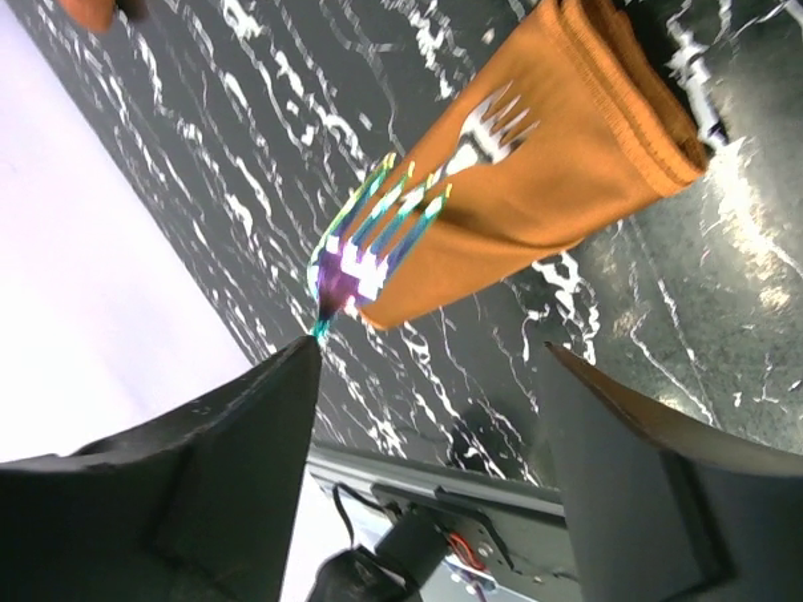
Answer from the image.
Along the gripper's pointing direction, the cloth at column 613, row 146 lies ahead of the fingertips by 8.4 cm.
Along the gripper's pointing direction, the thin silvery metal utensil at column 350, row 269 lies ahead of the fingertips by 1.7 cm.
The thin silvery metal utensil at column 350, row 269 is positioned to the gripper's left.
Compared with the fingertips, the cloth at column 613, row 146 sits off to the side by 7.1 cm right.
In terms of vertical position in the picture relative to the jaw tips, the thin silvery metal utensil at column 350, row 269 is further up.
